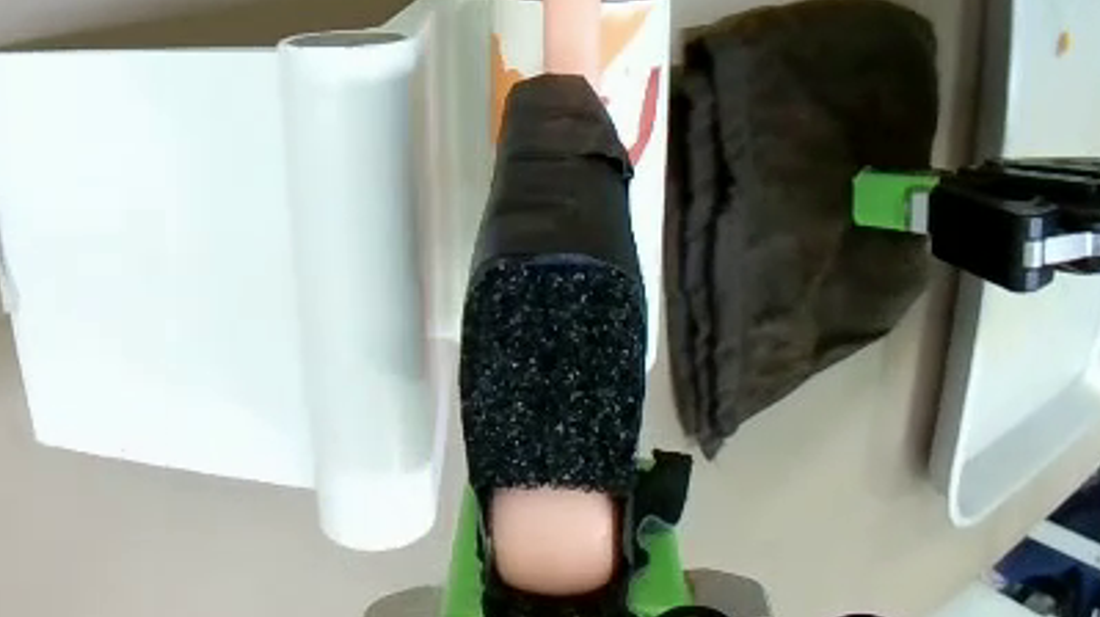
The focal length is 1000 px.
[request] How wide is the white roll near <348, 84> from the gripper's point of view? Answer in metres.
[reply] I'd estimate 0.023 metres.
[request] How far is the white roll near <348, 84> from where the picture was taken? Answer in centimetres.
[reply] The camera is 17.5 centimetres from the white roll near <348, 84>.
